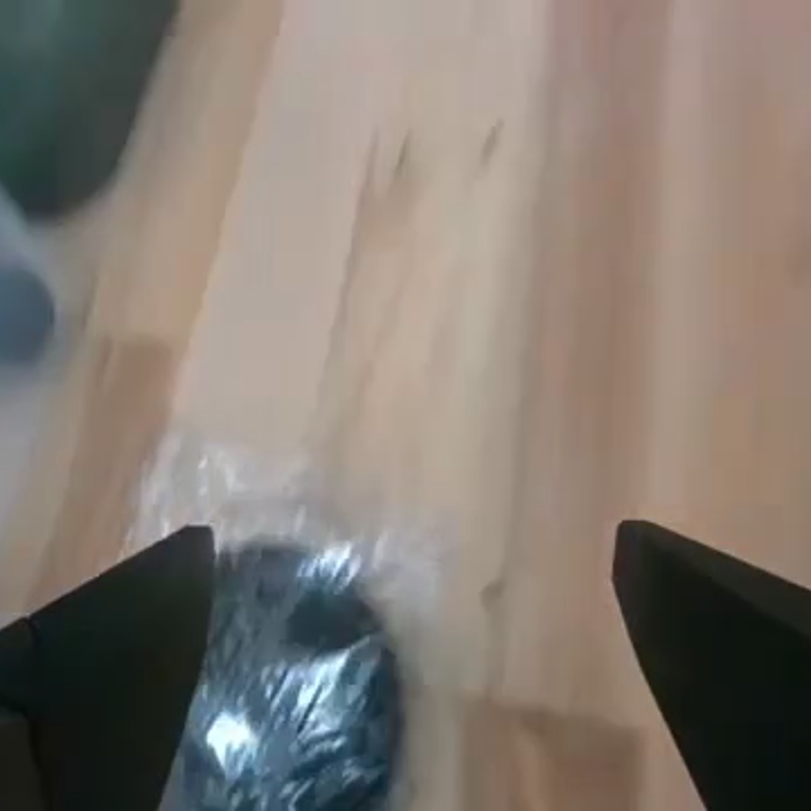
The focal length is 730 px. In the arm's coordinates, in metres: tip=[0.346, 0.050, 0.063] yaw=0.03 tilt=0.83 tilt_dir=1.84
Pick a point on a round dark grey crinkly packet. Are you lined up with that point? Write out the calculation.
Round dark grey crinkly packet: at (289, 679)
Going straight down, the gripper lands at: (478, 624)
Gap right in the image: about -0.046 m
Gap up in the image: about -0.012 m
Image right, in the arm's axes = (cos(yaw), sin(yaw)) = (cos(0.03), sin(0.03)) = (1.000, 0.030)
Image up, in the arm's axes = (-sin(yaw), cos(yaw)) = (-0.030, 1.000)
Move = gap right * image right + gap up * image up = -0.046 * (1.000, 0.030) + (-0.012) * (-0.030, 1.000) = (-0.046, -0.013) m
Target = tip + move = (0.346, 0.050) + (-0.046, -0.013) = (0.300, 0.037) m
Length of the move = sqrt((-0.046)^2 + (-0.013)^2) = 0.048 m
Lined up (within 0.02 m)? 0.048 >= 0.02, so no
